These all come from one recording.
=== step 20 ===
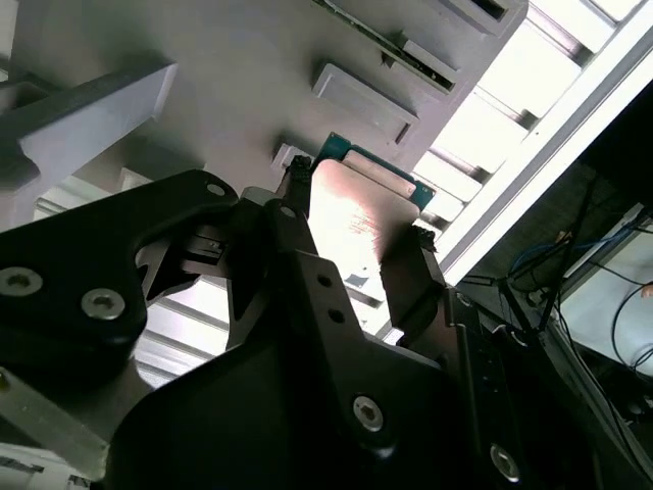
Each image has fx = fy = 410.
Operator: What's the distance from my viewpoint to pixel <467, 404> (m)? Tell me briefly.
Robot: Depth: 0.075 metres.
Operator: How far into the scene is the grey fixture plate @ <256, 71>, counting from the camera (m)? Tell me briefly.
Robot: Depth: 0.212 metres.
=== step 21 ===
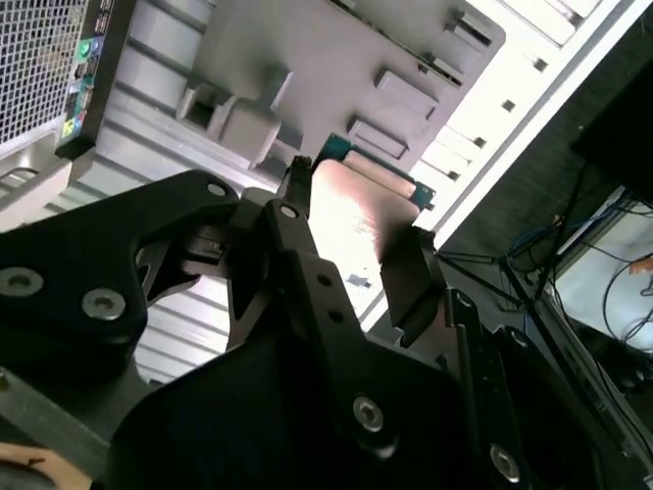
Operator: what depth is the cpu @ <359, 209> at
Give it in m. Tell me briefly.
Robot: Approximately 0.147 metres.
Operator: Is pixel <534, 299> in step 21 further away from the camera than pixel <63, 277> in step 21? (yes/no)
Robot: yes
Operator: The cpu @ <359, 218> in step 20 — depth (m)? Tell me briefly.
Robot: Roughly 0.148 metres.
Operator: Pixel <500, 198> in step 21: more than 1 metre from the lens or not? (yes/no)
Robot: yes
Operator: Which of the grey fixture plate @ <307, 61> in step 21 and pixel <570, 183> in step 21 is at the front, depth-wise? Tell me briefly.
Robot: The grey fixture plate @ <307, 61> in step 21 is closer to the camera.
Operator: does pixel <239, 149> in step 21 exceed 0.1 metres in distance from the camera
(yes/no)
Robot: yes
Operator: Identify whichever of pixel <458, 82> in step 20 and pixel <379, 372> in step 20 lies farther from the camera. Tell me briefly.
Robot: Pixel <458, 82> in step 20, by depth.
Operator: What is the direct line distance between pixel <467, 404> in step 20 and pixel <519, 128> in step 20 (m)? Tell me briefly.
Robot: Estimated: 0.204 metres.
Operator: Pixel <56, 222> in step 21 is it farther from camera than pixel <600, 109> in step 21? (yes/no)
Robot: no
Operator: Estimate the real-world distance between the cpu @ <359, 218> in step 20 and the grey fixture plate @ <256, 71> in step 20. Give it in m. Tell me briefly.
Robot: 0.114 metres or so.
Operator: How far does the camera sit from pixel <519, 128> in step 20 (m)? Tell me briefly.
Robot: I'd say 0.233 metres.
